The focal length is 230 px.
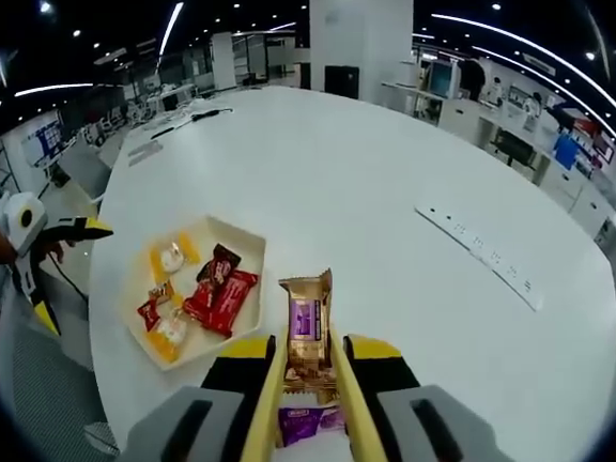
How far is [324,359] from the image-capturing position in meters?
0.100

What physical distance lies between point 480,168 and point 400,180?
0.348 meters

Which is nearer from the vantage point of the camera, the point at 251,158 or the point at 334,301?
the point at 334,301

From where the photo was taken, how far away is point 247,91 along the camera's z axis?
144.1cm

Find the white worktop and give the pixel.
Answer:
[401,194]

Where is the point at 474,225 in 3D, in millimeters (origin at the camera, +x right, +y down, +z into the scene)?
(312, -14, 340)

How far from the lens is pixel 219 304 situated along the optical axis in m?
0.228

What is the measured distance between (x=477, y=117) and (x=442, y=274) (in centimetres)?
208.9

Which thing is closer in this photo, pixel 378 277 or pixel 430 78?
pixel 378 277

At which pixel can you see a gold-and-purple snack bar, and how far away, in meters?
(306, 322), 0.111 meters

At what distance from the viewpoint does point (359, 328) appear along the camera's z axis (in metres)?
0.226

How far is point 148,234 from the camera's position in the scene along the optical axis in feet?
1.117

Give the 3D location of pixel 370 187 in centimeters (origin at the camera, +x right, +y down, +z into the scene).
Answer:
(12.0, -8.4, 41.9)

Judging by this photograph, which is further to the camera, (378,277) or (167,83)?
(167,83)

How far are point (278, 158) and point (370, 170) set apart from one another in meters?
0.214

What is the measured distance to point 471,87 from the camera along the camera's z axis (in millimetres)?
2286

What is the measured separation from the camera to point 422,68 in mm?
1805

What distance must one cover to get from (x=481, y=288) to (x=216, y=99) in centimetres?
170.2

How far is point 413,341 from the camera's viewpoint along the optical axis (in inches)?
8.22
